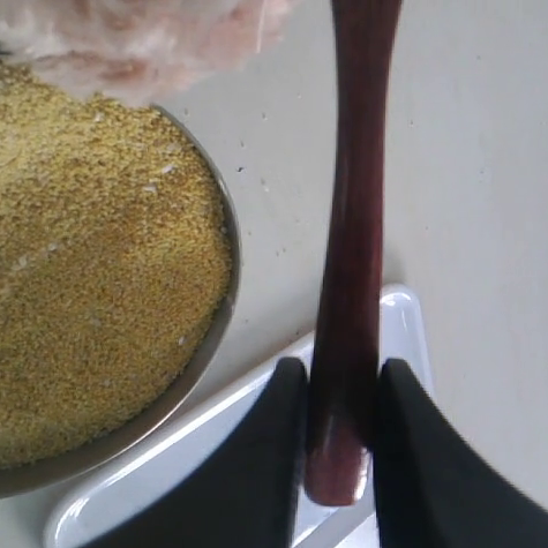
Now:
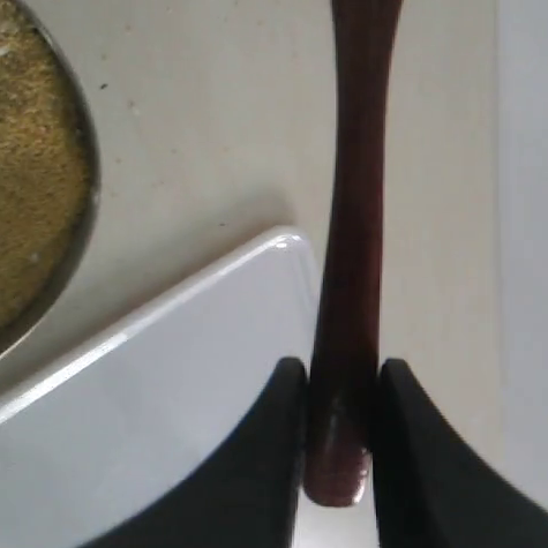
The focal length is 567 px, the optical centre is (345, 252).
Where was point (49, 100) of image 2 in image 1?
[202, 206]
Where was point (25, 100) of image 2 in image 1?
[183, 208]
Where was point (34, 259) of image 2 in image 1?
[180, 342]
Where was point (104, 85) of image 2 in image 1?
[241, 168]
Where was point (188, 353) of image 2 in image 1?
hidden
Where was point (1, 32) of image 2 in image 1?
[167, 153]
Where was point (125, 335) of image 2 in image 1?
[246, 389]
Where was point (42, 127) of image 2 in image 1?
[195, 229]
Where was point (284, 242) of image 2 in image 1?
[393, 300]
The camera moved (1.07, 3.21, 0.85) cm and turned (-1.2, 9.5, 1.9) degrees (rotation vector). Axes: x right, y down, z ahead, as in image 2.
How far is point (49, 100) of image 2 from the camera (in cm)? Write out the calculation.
In image 1: (202, 206)
Lens distortion: small
Corrected for the turn = (202, 206) rotated by (1.2, -9.5, -1.9) degrees = (94, 198)
Disparity in y = 198 - 100 = 98 px
Pixels from centre = 198 - 252 = -54 px
Depth = (focal length · move down - pixels from centre · move ahead) / disparity = (567 · 3.21 - (-54) · 0.85) / 98 = (1820.07 - (-45.9)) / 98 = 1865.97 / 98 = 19.0 cm
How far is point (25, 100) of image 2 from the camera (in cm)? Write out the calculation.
In image 1: (183, 208)
Lens distortion: small
Corrected for the turn = (183, 208) rotated by (1.2, -9.5, -1.9) degrees = (73, 200)
Disparity in y = 200 - 100 = 100 px
Pixels from centre = 200 - 252 = -52 px
Depth = (focal length · move down - pixels from centre · move ahead) / disparity = (567 · 3.21 - (-52) · 0.85) / 100 = (1820.07 - (-44.2)) / 100 = 1864.27 / 100 = 18.6 cm
